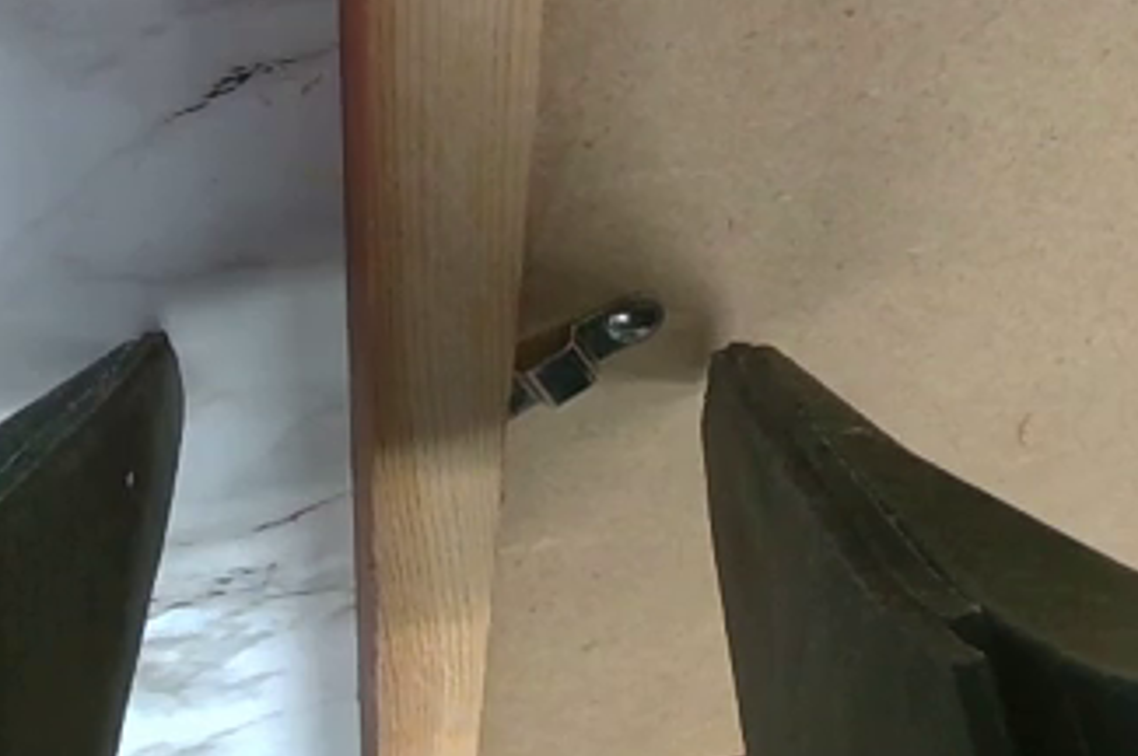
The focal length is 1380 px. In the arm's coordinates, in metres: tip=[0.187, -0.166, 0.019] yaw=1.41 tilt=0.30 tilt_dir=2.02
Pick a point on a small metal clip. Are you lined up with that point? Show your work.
Small metal clip: at (558, 362)
Spot straight below the gripper: (451, 378)
Offset right in the picture ≈ 0.012 m
Offset up in the picture ≈ 0.002 m
Picture right, in the arm's axes = (cos(yaw), sin(yaw)) = (cos(1.41), sin(1.41)) = (0.160, 0.987)
Picture up, in the arm's axes = (-sin(yaw), cos(yaw)) = (-0.987, 0.160)
Move = offset right × picture right + offset up × picture up = 0.012 × (0.160, 0.987) + 0.002 × (-0.987, 0.160) = (0.000, 0.012) m
Target = tip + move = (0.187, -0.166) + (0.000, 0.012) = (0.187, -0.154) m
Distance to move = √(0.000² + 0.012²) = 0.012 m
Lined up (within 0.02 m)? 0.012 < 0.02, so yes
